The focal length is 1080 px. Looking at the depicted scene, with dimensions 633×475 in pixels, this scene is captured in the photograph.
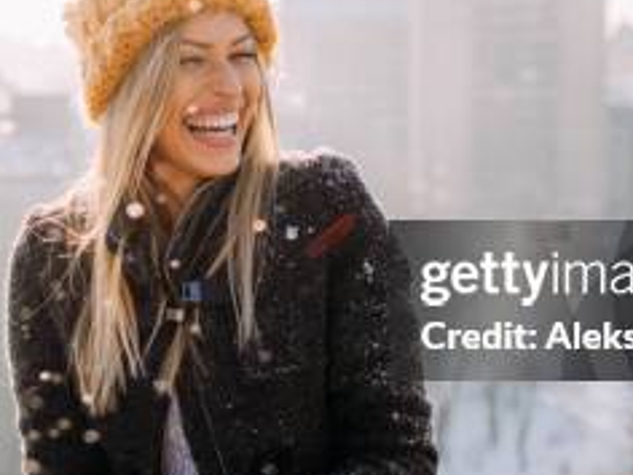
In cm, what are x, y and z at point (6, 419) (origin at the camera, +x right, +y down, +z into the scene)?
(-690, 403, 2419)

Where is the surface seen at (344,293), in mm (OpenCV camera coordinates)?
(39, 79, 1581)

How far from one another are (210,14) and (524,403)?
25747 mm

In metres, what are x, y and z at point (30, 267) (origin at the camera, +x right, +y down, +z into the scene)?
(-0.45, 0.05, 1.68)

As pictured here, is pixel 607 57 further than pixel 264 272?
Yes

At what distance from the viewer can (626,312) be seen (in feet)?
9.92

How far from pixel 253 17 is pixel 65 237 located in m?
0.46

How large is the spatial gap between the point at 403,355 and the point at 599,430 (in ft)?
84.2

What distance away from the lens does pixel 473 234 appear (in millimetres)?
2926

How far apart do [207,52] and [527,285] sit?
1.55 metres

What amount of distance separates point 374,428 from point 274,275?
10.0 inches

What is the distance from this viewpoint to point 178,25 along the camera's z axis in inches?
64.2

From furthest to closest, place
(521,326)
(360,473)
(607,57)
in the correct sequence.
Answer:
1. (607,57)
2. (521,326)
3. (360,473)

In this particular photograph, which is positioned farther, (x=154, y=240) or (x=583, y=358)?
(x=583, y=358)

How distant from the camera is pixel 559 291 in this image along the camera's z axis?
2974mm

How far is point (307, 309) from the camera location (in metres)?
1.59

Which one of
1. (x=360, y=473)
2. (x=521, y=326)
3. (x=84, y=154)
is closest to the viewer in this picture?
(x=360, y=473)

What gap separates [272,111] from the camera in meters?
1.71

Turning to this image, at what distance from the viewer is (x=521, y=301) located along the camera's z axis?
2942mm

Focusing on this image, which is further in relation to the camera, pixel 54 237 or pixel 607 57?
pixel 607 57

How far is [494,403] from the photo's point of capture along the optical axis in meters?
26.6

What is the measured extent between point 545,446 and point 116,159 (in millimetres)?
25009

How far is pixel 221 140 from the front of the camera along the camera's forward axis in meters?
1.62
